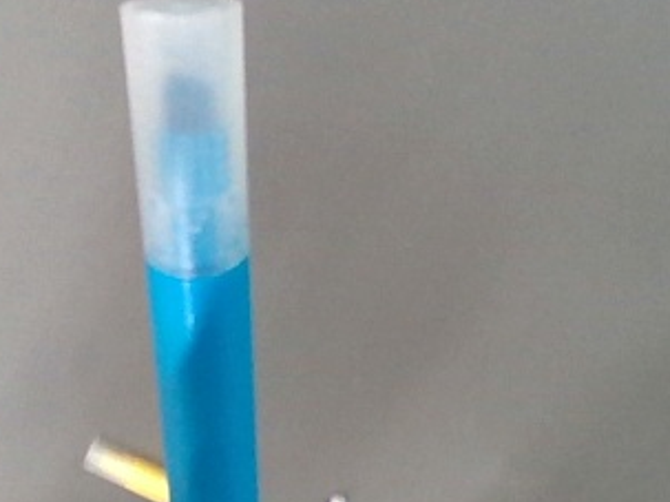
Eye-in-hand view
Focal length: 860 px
| farther from camera (pixel <474, 118> vs the blue marker at pixel <204, 414>) | pixel <474, 118> |
| farther from camera (pixel <576, 284> vs pixel <9, 109>) | pixel <576, 284> |
| farther from camera (pixel <441, 149> vs pixel <595, 421>) | pixel <595, 421> |
| camera range to pixel <485, 149> (millimeters) | 548 |
| pixel <662, 113> distance from lens (millimeters) | 560 |
| Euclidean the blue marker at pixel <204, 414>–pixel <595, 421> (millimeters) | 652 |
| measured distance pixel <474, 118> to pixel <441, 149> (millimeters) | 27 |
